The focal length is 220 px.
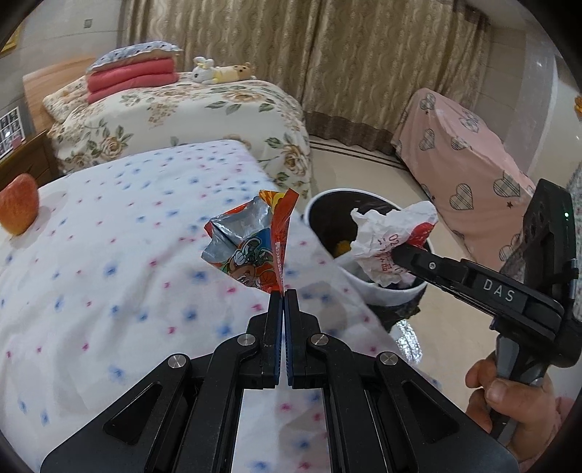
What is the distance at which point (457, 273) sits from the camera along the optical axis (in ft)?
0.326

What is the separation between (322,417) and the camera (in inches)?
4.41

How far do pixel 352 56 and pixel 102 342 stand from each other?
7.161 ft

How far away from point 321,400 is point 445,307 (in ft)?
3.324

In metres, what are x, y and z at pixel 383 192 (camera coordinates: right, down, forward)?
(0.697, -0.316, 1.383)

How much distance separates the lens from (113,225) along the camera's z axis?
0.204 m

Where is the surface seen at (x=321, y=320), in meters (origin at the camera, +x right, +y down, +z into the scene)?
(0.032, 0.064, 0.167)

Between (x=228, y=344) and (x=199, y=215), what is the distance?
0.183 metres

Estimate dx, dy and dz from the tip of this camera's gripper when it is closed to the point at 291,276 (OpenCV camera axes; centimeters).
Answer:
(1.1, -0.2, 6.4)

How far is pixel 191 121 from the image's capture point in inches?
30.07

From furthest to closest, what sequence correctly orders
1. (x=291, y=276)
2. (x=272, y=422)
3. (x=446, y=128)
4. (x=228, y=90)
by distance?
(x=446, y=128) → (x=228, y=90) → (x=291, y=276) → (x=272, y=422)

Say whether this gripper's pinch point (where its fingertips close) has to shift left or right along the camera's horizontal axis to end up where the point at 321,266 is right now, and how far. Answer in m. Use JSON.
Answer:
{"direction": "right", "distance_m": 0.039}

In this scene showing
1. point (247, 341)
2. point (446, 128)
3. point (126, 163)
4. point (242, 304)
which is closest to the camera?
point (247, 341)

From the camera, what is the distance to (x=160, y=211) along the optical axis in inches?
9.03

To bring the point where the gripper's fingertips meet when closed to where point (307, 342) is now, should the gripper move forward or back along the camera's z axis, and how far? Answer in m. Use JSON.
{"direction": "back", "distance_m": 0.053}

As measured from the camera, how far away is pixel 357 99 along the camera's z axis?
1.646m

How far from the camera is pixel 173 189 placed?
0.857 ft

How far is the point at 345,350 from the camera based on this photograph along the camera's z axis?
0.071 metres

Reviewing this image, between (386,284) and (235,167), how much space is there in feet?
0.820

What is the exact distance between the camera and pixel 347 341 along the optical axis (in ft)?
0.508

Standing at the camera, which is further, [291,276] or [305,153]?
[305,153]

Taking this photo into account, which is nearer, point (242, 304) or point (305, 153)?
point (242, 304)

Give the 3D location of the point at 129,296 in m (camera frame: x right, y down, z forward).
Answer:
(-0.125, 0.048, 0.152)

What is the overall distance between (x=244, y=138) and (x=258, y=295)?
770mm

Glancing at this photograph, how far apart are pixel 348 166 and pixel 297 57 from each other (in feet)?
3.414

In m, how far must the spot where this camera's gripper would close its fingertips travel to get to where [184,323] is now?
0.078

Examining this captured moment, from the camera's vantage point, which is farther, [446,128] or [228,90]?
[446,128]
